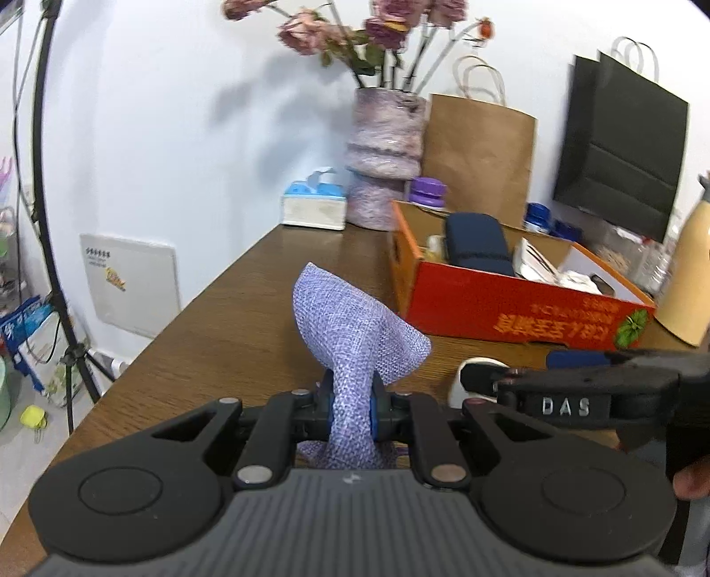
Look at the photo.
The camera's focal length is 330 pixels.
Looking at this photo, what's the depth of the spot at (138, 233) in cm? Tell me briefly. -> Depth: 75.8 cm.
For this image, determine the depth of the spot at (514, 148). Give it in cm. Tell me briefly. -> Maybe 48.9 cm.
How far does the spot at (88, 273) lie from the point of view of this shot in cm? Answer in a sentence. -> The spot at (88, 273) sits about 84.2 cm away.
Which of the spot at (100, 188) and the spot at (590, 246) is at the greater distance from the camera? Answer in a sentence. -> That would be the spot at (100, 188).
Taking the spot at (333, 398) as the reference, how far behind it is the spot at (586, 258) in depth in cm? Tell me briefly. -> 31.6 cm more distance.
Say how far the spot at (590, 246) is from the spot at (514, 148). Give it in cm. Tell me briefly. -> Somewhere around 25.8 cm.
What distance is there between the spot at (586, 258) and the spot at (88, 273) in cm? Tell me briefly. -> Roughly 131.8 cm in a straight line.
